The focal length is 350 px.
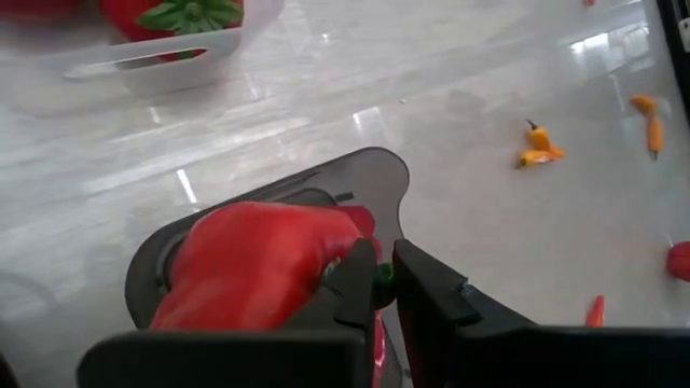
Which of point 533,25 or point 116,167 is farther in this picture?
point 533,25

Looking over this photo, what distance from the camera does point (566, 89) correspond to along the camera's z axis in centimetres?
40.2

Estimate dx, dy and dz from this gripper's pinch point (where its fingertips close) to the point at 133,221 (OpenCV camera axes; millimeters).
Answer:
(-130, -6, 84)

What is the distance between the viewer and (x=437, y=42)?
0.311 m

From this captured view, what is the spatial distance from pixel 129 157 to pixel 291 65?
0.120 m

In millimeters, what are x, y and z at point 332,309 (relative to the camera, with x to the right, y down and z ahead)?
(-3, 20, 63)

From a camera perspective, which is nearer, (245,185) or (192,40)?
(192,40)

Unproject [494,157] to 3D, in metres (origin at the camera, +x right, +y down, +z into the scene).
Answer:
(0.141, -0.038, 0.335)

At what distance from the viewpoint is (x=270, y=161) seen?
0.764 ft

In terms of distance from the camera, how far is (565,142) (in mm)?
393

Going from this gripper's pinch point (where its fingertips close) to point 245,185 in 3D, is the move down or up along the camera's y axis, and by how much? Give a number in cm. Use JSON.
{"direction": "up", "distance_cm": 2.7}

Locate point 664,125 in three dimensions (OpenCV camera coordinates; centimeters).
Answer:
(47.4, -10.8, 51.7)

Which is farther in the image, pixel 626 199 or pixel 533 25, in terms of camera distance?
pixel 626 199

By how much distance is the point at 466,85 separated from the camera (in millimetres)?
324

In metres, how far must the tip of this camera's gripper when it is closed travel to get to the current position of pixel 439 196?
0.202

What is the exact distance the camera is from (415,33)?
30.0 centimetres

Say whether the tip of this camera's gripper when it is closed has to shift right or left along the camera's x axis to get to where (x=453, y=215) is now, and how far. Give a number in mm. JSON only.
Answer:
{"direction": "right", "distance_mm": 82}

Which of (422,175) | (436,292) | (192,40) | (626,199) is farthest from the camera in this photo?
(626,199)

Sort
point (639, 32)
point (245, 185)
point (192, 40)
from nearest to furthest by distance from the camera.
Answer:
point (192, 40) → point (245, 185) → point (639, 32)

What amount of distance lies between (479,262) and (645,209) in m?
0.328

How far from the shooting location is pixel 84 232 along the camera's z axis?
183 millimetres

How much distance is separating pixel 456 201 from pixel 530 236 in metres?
0.106

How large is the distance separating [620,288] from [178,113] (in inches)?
20.21

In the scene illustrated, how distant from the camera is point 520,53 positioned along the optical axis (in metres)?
0.365

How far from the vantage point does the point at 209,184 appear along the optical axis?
21.4cm

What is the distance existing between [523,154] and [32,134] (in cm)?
38.5

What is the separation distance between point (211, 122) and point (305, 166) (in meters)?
0.066
